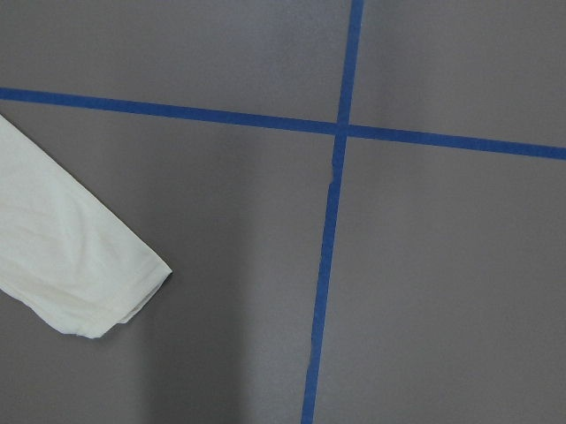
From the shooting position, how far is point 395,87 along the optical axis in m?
0.340

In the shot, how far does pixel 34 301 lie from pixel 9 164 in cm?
11.9

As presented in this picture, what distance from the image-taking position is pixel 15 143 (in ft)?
1.138

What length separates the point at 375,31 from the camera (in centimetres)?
33.9

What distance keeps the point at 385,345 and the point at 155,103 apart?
283 mm

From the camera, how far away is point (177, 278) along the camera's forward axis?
0.351 m

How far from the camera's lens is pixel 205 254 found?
34.9 cm

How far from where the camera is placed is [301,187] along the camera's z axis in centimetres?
34.5

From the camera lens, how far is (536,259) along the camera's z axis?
13.51 inches

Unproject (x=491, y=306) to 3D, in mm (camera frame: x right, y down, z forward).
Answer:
(175, 81, 345)

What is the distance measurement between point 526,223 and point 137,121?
13.32 inches

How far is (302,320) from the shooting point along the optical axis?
1.144 feet

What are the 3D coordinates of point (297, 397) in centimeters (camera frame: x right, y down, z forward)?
(1.2, 16.1, 35.1)

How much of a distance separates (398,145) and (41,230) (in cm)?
31.1

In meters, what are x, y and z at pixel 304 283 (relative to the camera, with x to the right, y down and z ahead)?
(0.017, 0.062, 0.348)

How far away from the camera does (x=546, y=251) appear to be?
343mm

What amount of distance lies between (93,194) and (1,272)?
0.339ft

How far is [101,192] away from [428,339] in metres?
0.306
